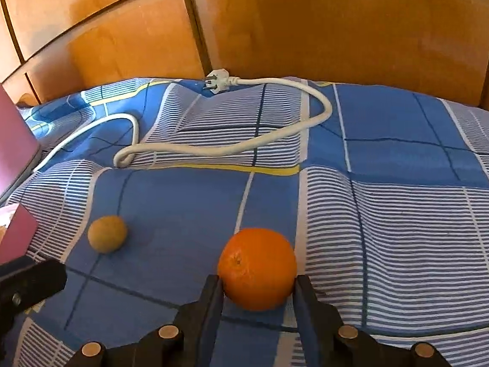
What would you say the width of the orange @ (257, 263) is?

3.6 cm

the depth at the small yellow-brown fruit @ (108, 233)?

15.4 cm

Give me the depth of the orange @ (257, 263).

11.1 cm

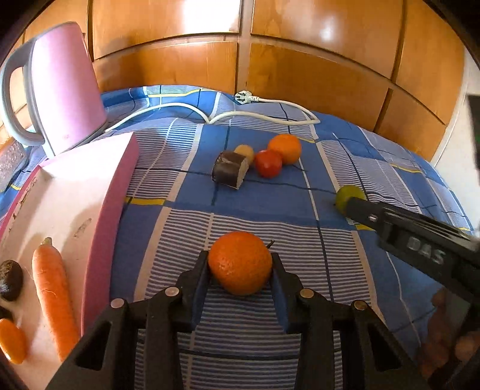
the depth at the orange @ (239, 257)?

9.3 cm

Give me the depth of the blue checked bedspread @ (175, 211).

14.5 cm

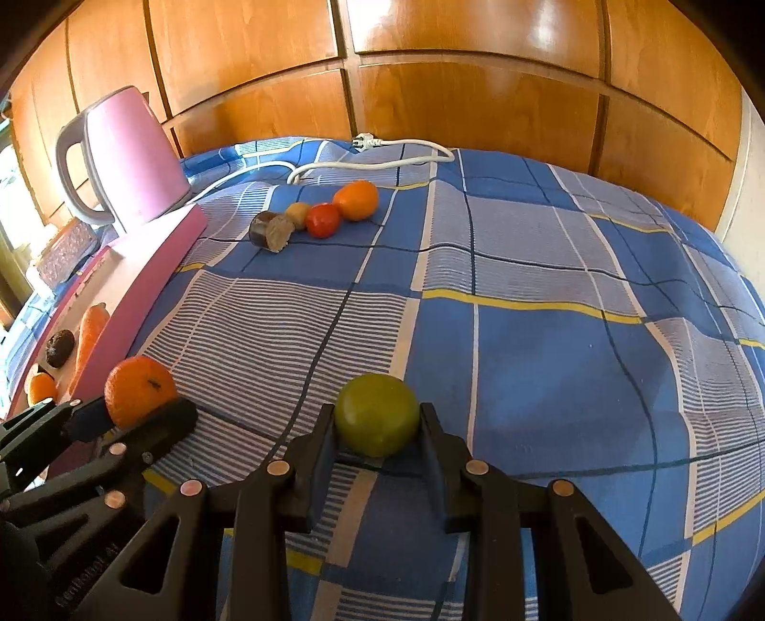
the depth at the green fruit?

10.2 cm

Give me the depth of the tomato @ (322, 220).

22.3 cm

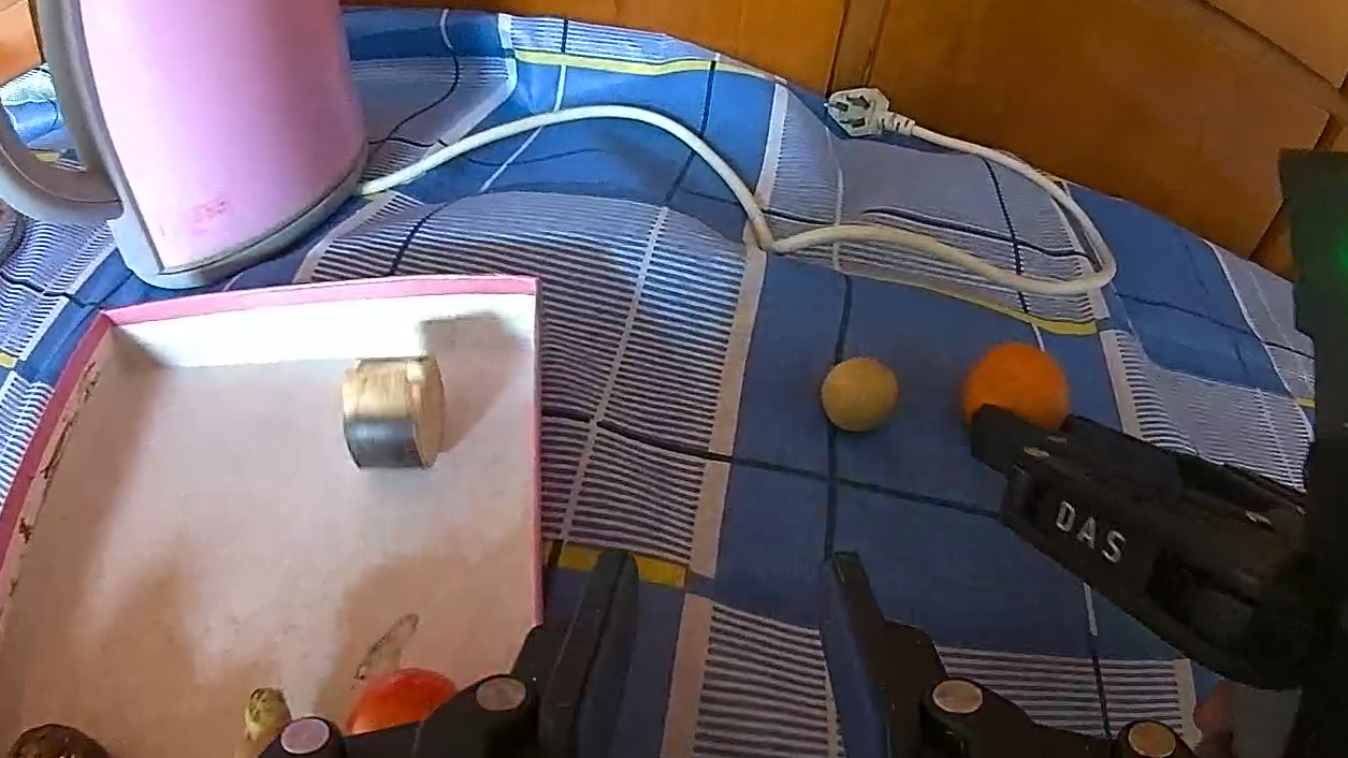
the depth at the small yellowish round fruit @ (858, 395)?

21.6 cm

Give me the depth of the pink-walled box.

14.9 cm

